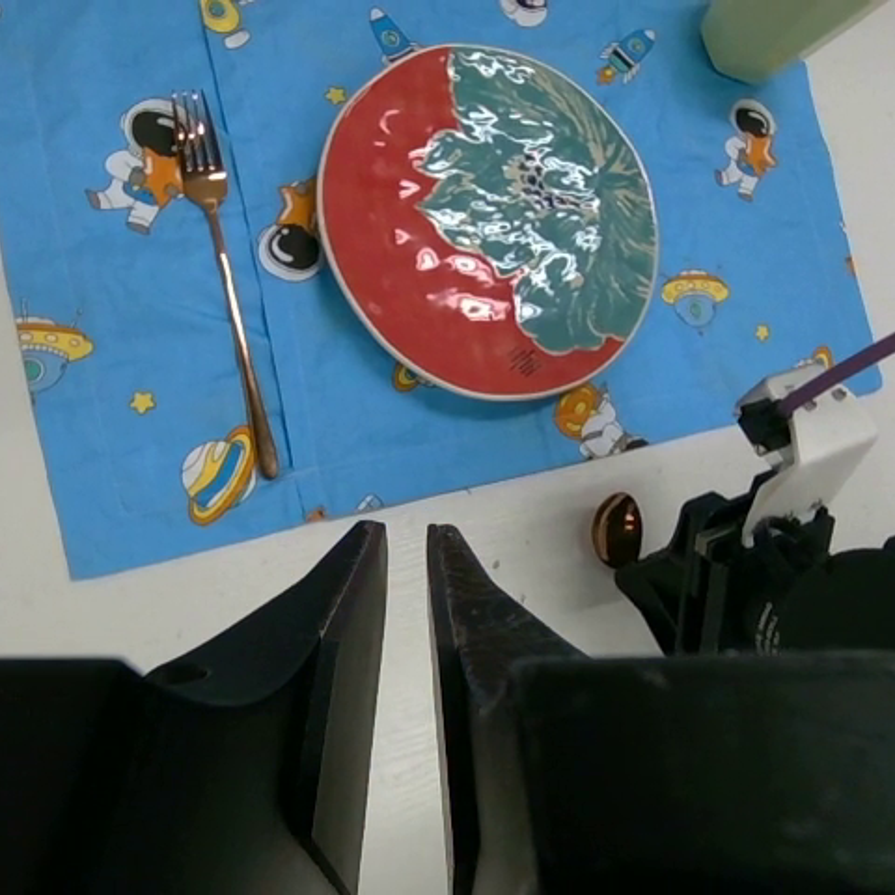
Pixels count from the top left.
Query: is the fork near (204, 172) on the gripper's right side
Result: no
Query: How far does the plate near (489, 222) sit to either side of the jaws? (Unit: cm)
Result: right: 4.3 cm
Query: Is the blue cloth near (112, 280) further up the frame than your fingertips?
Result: yes
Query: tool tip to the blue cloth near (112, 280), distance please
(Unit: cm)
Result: about 30.7 cm
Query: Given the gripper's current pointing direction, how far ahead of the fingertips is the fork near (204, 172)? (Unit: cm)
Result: about 29.6 cm
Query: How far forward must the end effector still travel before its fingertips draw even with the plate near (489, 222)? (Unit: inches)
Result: about 12.1 in
